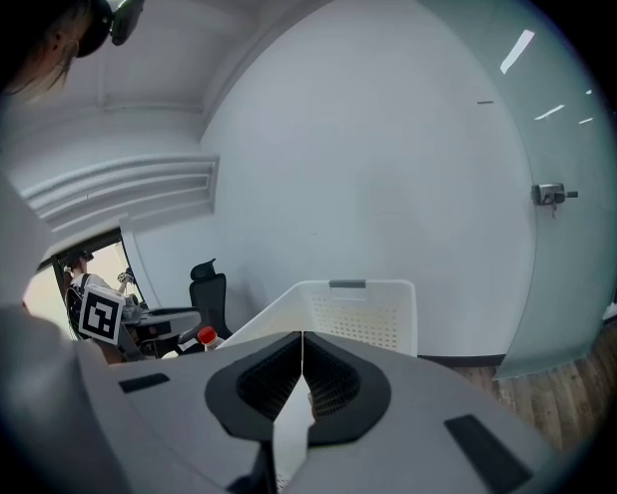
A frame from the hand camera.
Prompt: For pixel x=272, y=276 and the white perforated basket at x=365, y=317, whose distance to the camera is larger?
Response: pixel x=272, y=276

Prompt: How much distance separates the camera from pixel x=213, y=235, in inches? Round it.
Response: about 62 in

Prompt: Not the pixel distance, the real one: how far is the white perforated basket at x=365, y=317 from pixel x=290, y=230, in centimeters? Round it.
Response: about 82 cm

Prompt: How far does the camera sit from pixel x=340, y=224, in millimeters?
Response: about 810 mm

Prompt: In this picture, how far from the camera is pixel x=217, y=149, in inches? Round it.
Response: about 48 in

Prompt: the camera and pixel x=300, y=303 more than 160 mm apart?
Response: yes

